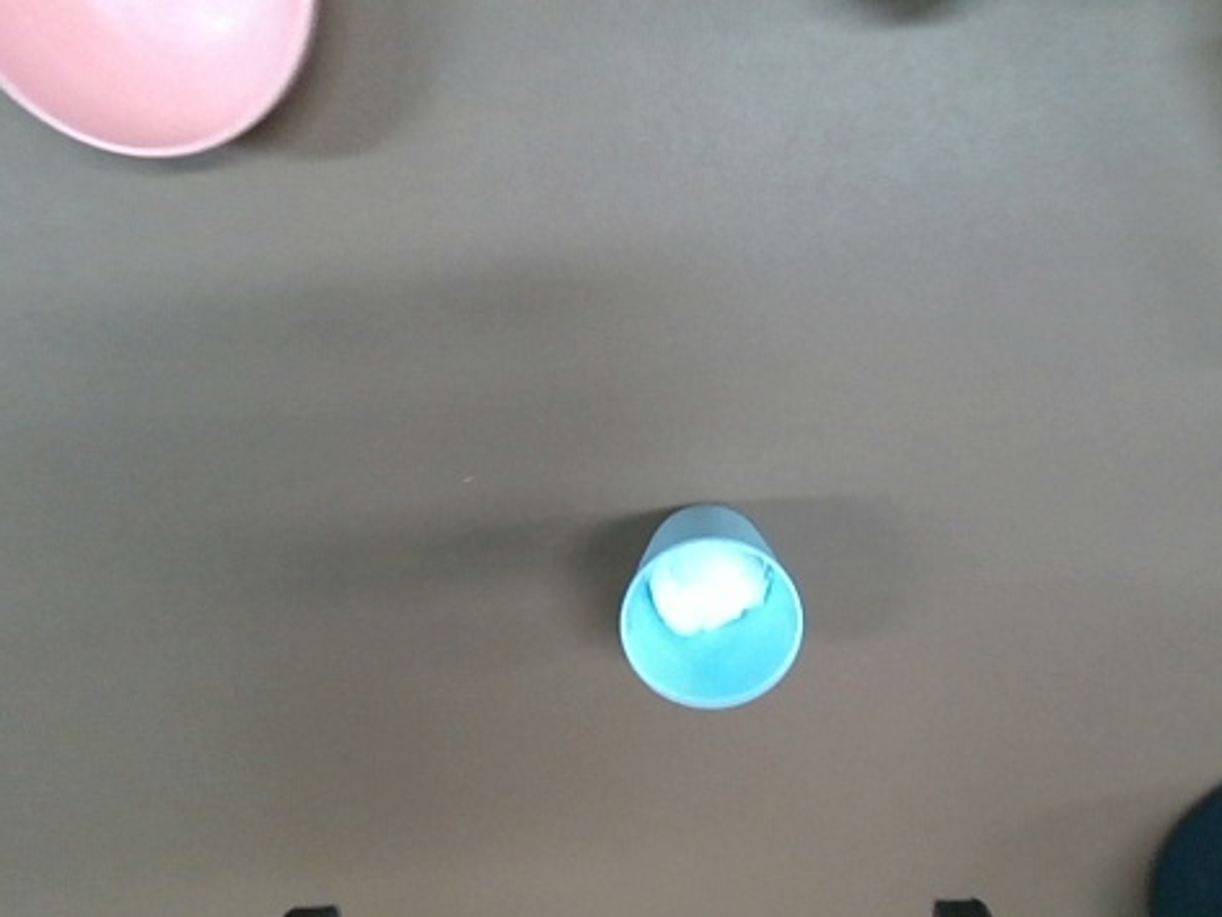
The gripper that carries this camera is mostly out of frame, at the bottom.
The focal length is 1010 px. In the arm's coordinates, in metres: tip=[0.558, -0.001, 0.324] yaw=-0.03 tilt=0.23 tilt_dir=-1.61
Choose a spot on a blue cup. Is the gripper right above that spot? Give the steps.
Blue cup: at (728, 664)
Where the gripper would land: (677, 441)
Offset right in the picture ≈ 0.022 m
Offset up in the picture ≈ -0.092 m
Picture right, in the arm's axes = (cos(yaw), sin(yaw)) = (cos(-0.03), sin(-0.03)) = (1.000, -0.030)
Picture up, in the arm's axes = (-sin(yaw), cos(yaw)) = (0.030, 1.000)
Move = offset right · picture right + offset up · picture up = 0.022 · (1.000, -0.030) + (-0.092) · (0.030, 1.000) = (0.019, -0.093) m
New position = tip + move = (0.558, -0.001) + (0.019, -0.093) = (0.577, -0.094) m
Distance to move = √(0.019² + (-0.093)²) = 0.095 m
Lined up (within 0.02 m)? 0.095 ≥ 0.02, so no
